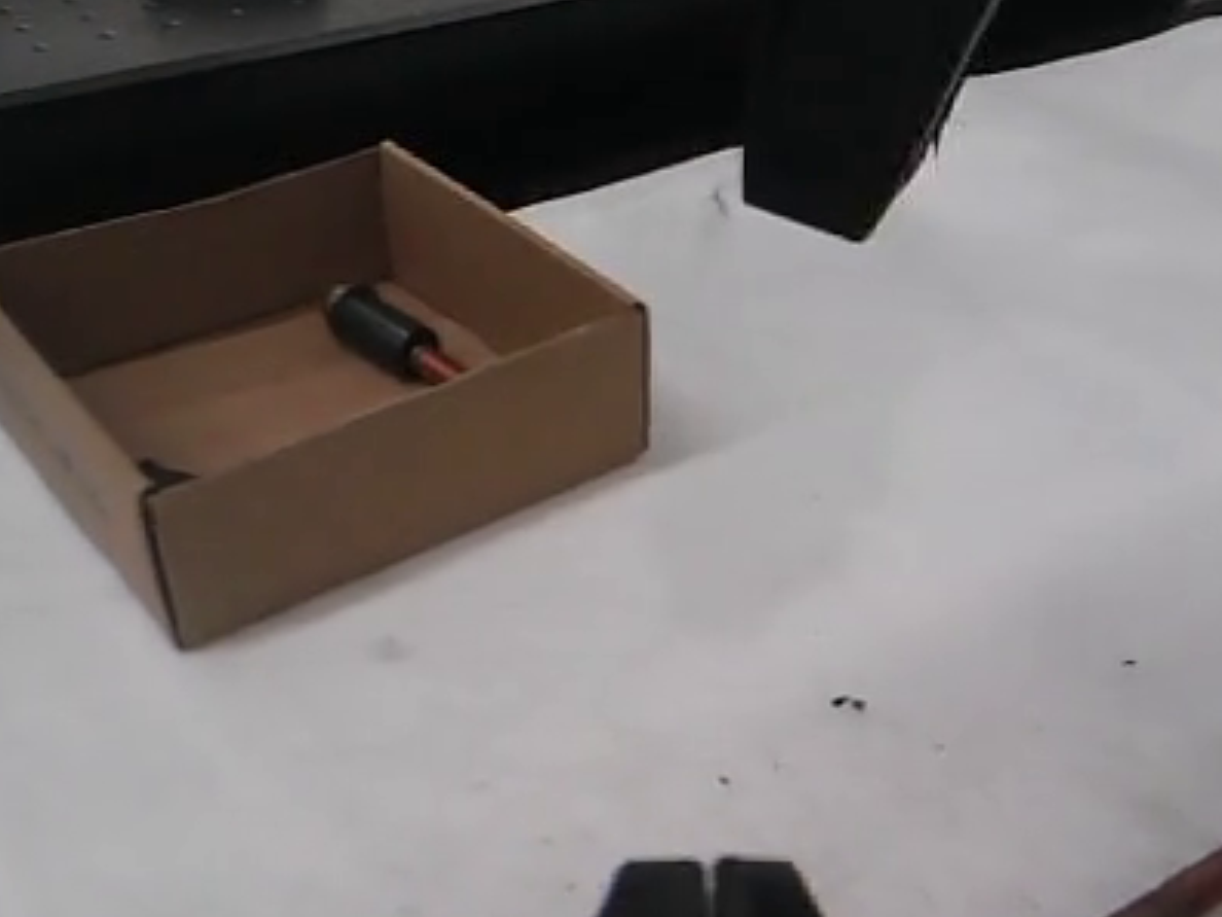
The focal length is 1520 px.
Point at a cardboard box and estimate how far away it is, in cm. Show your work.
Pixel: (390, 486)
Edges: (34, 468), (570, 254)
Span in the image = sqrt((570 - 34)^2 + (468 - 254)^2) = 577 px
Physical span: about 16.2 cm
Distance = focal length * physical span / span in the image = 1520 * 16.2 / 577 = 42.7 cm
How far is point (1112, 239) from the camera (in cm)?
57.2
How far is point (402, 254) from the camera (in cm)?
51.9
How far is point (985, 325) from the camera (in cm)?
52.1
